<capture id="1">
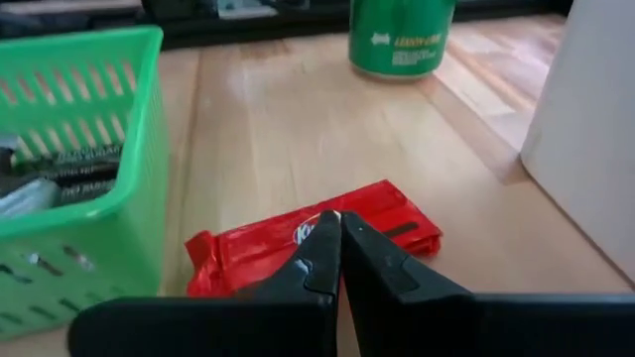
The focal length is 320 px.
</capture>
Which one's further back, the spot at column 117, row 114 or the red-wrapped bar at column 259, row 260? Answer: The spot at column 117, row 114.
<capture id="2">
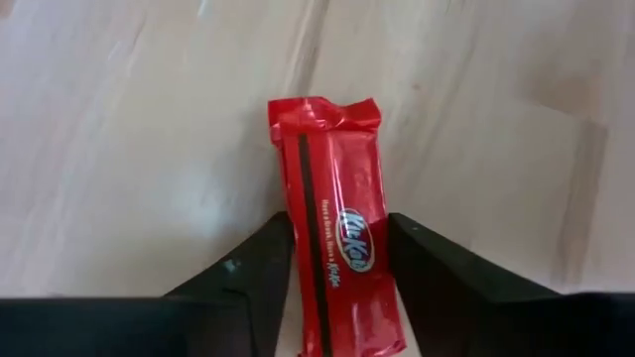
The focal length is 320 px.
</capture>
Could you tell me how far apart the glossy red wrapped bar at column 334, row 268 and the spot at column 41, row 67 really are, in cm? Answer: 10.9 cm.
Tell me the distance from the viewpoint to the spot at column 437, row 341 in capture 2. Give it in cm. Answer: 7.5 cm.
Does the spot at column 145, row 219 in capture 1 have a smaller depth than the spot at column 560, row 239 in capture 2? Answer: Yes.
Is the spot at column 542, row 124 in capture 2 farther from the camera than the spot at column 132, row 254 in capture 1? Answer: Yes.
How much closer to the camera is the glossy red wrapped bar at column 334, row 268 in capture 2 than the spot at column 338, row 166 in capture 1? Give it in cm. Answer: 6.6 cm.
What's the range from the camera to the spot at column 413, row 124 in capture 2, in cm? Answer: 11.1 cm.
